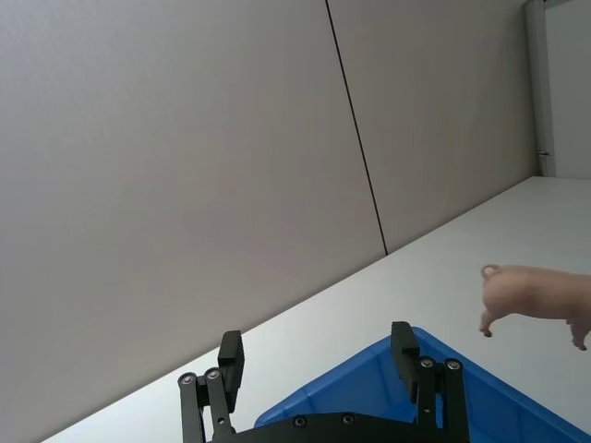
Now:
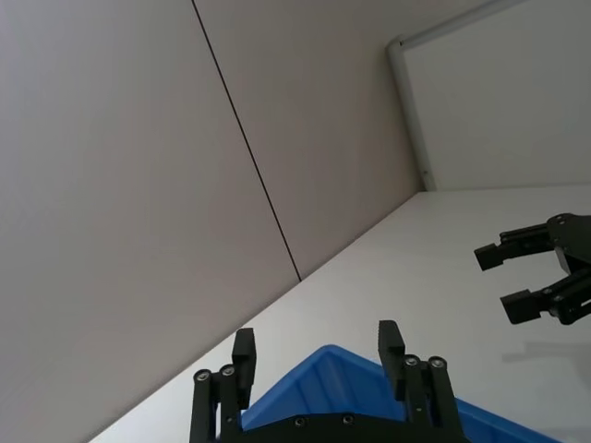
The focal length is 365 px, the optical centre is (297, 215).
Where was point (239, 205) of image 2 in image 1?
[336, 172]
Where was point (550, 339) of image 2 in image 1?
out of view
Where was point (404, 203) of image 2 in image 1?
[512, 186]
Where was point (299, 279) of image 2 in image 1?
[386, 252]
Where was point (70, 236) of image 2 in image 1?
[183, 187]
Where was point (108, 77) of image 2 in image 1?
[226, 38]
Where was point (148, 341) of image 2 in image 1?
[240, 289]
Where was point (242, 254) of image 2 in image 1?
[333, 220]
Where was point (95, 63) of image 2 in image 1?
[216, 24]
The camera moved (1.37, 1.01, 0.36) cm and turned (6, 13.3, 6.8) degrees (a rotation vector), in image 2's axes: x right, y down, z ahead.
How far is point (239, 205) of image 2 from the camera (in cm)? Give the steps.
Same point in image 1: (336, 172)
Lens distortion: small
Without the rotation = (336, 172) rotated by (-6, -13.3, -6.8) degrees = (248, 211)
Shift in x = 248 - 239 = 9 px, too small to triangulate
Depth by eye ≈ 59.1 cm
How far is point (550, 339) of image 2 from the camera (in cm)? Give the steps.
Same point in image 1: out of view, so can't triangulate
Depth by eye ≈ 36.3 cm
